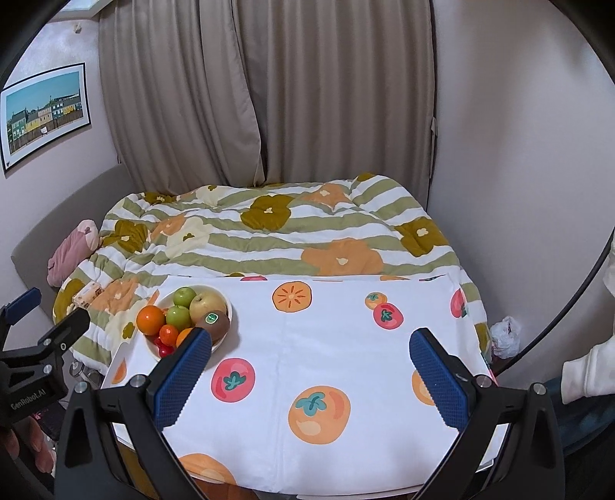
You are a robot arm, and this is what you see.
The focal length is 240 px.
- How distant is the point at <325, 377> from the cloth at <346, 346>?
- Roughly 67 mm.
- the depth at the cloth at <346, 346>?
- Maybe 384 mm.
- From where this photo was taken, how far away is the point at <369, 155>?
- That's 1283 mm.
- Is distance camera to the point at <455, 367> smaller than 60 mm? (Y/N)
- N
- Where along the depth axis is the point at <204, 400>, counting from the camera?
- Approximately 310 mm.
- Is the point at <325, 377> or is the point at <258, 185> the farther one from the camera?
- The point at <258, 185> is deeper.
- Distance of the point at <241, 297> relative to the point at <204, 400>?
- approx 231 mm
